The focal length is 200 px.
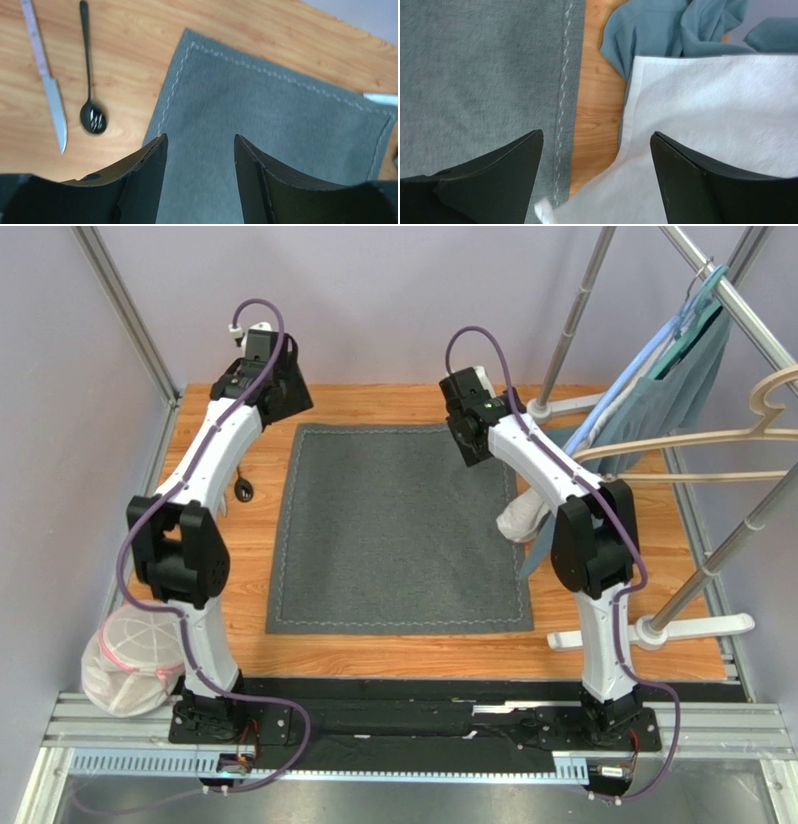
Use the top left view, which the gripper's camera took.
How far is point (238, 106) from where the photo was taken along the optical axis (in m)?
0.366

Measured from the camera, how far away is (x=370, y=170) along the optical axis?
0.428 m

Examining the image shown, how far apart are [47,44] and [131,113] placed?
0.160m

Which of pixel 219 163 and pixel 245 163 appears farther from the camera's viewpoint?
pixel 219 163

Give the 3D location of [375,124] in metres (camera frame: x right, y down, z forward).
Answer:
(0.370, 0.023, 0.425)

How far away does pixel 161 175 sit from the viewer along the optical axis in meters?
0.125

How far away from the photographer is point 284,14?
0.377 meters

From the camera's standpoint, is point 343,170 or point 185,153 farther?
point 343,170

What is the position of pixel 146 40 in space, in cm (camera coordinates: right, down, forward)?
(-9.1, -12.1, 33.0)

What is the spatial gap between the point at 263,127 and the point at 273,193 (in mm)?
318

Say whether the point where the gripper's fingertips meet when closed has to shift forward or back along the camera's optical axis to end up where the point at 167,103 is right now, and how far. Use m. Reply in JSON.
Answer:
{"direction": "forward", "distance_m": 0.191}

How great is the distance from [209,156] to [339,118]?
0.283 meters

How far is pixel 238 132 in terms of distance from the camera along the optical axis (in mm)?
366

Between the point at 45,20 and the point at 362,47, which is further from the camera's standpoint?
the point at 362,47

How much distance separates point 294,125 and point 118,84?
1.078 feet

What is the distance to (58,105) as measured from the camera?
308 mm

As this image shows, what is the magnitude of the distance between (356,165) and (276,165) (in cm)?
44.8

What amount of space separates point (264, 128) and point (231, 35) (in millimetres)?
179

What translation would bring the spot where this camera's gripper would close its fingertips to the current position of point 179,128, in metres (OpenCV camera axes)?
(-0.037, 0.006, 0.196)

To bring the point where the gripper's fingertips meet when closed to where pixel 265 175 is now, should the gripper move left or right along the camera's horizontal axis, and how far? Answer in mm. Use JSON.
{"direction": "right", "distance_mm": 27}

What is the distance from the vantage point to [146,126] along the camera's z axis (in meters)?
0.335

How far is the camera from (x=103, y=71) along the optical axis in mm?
318

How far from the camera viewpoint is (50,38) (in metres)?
0.302

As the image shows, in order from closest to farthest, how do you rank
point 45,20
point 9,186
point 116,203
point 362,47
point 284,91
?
point 9,186 < point 116,203 < point 45,20 < point 284,91 < point 362,47

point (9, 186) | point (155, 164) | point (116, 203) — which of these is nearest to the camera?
point (9, 186)

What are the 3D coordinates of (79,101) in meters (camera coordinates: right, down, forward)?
(-0.191, -0.020, 0.313)

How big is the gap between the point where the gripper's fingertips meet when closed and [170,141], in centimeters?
20.4
